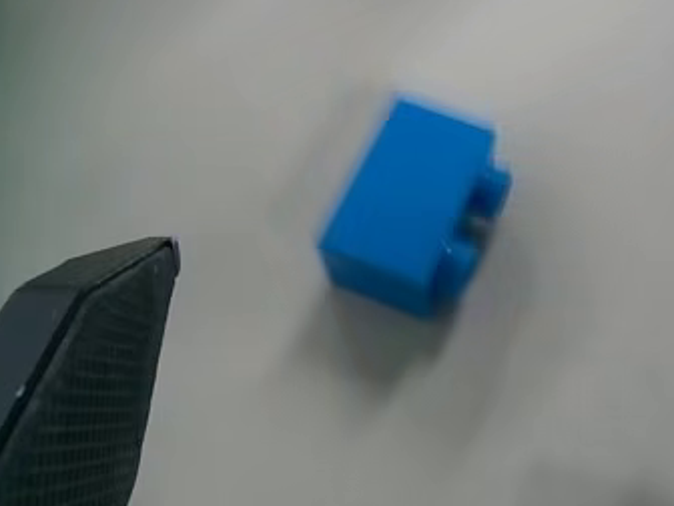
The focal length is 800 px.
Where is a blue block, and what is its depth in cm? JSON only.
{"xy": [404, 237], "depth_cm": 13.3}
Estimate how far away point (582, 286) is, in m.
0.14
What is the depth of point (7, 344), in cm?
6.9
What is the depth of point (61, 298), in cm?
7.5
